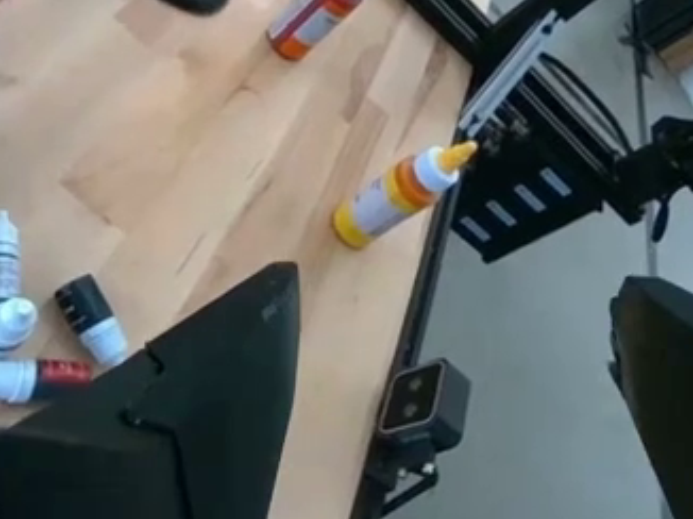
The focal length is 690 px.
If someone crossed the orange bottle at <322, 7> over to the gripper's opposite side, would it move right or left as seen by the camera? Right
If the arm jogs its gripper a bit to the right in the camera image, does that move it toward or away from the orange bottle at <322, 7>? Away from
